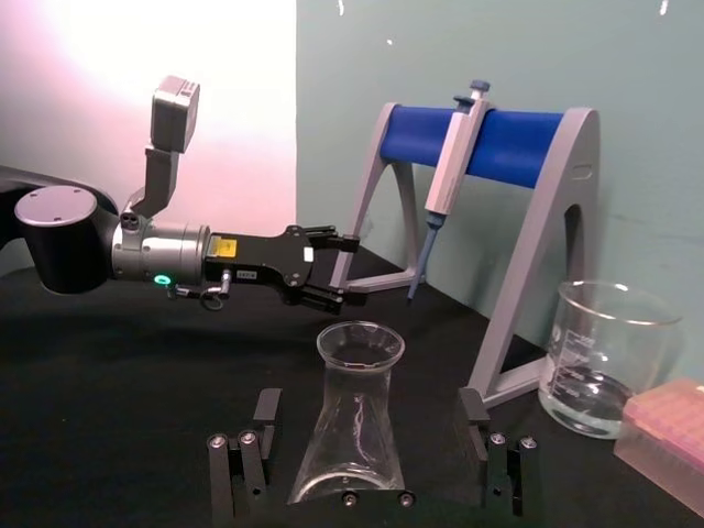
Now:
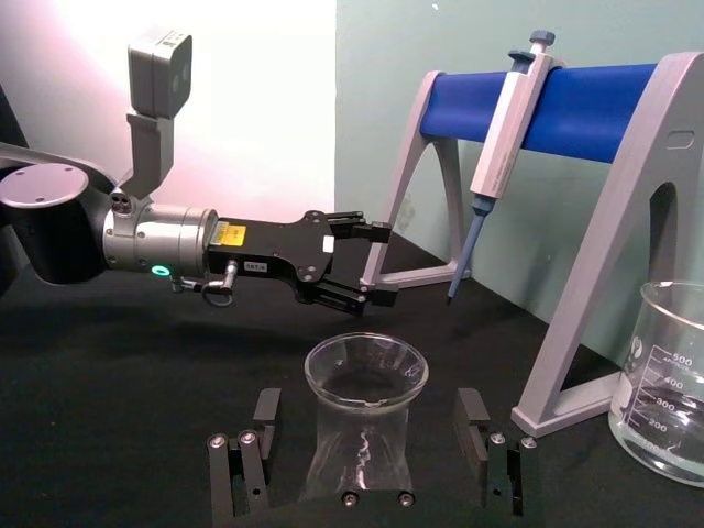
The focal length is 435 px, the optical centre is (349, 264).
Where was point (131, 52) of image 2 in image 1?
[156, 100]
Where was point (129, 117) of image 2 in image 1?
[147, 150]
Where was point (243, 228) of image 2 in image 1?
[234, 241]
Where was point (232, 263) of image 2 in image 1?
[227, 272]
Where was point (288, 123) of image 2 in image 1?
[251, 139]
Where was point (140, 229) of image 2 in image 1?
[145, 243]
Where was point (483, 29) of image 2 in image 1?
[432, 66]
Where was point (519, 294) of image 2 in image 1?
[467, 295]
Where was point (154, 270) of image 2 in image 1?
[156, 279]
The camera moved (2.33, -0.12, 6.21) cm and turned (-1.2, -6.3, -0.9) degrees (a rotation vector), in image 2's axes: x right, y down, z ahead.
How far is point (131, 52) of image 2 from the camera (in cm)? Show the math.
Same point in image 1: (156, 100)
Lens distortion: small
Without the rotation = (156, 100) rotated by (1.2, 6.3, 0.9) degrees = (212, 94)
Disparity in x = 212 − 131 = 81 px
Pixels from centre = 212 − 349 = -137 px
Depth = (focal length × move right − pixels from centre × move ahead) ÷ disparity = (435 × 2.33 − (-137) × 6.21) ÷ 81 = (1013.55 − (-850.77)) ÷ 81 = 1864.32 ÷ 81 = 23.0 cm
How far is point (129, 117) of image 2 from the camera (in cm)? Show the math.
Same point in image 1: (147, 150)
Lens distortion: small
Without the rotation = (147, 150) rotated by (1.2, 6.3, 0.9) degrees = (203, 143)
Disparity in x = 203 − 129 = 74 px
Pixels from centre = 203 − 349 = -146 px
Depth = (focal length × move right − pixels from centre × move ahead) ÷ disparity = (435 × 2.33 − (-146) × 6.21) ÷ 74 = (1013.55 − (-906.66)) ÷ 74 = 1920.21 ÷ 74 = 25.9 cm
